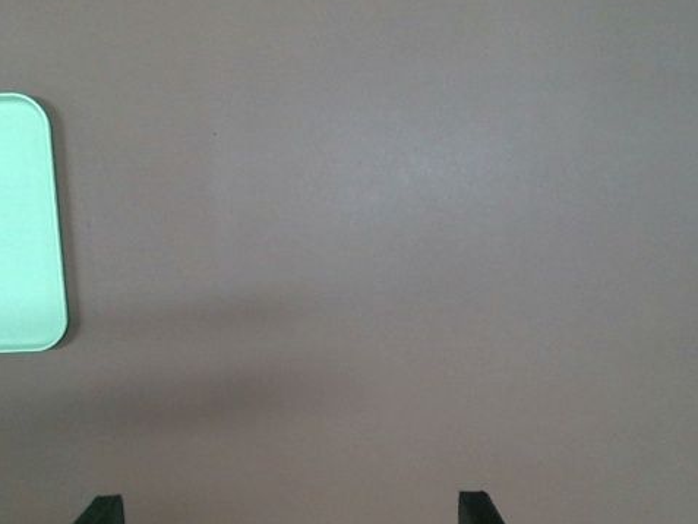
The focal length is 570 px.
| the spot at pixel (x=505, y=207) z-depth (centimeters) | 60.7 |
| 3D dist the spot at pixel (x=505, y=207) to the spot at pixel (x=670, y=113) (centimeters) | 19.7 |
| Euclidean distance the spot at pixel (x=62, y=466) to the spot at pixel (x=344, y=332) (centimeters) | 34.6 |
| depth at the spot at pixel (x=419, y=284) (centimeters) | 60.8 |
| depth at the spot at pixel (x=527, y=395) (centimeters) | 62.2 |
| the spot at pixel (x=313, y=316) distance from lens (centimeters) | 60.4 |
